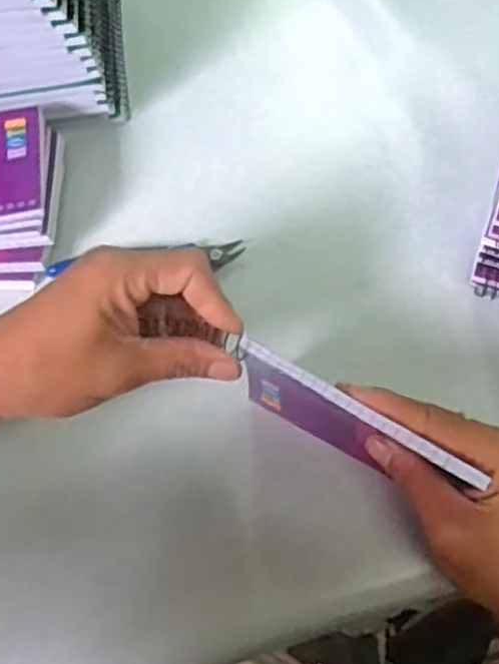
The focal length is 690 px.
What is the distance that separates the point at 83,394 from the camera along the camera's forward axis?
31.6 cm

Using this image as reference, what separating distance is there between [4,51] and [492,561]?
1.259 feet

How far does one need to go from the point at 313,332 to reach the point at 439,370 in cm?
7.8

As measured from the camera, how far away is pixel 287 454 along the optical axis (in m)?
0.393

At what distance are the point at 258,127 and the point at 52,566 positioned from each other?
11.80 inches

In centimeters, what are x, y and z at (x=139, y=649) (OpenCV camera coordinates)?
(-5.2, 15.4, 37.3)

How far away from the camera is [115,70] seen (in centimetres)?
50.5

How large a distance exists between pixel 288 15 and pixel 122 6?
0.420ft

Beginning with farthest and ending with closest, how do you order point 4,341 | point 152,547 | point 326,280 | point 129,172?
point 129,172 > point 326,280 > point 152,547 > point 4,341

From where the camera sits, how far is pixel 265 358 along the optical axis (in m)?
0.336

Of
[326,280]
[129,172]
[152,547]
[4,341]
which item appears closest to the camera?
[4,341]

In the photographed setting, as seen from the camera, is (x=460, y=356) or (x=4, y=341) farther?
(x=460, y=356)

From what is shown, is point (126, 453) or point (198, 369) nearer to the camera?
point (198, 369)

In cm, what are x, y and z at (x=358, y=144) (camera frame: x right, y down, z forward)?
(7.6, -13.1, 46.7)

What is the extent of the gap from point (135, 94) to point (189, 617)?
34.2cm

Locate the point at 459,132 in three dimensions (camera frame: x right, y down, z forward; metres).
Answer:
(0.149, -0.141, 0.465)

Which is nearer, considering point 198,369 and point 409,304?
point 198,369

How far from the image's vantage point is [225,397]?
1.331 feet

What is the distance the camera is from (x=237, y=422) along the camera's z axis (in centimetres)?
40.2

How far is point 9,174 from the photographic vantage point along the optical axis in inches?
20.31

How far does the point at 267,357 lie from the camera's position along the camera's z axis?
1.104 feet

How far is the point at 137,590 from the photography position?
381 millimetres

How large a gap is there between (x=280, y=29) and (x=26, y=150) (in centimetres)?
21.6
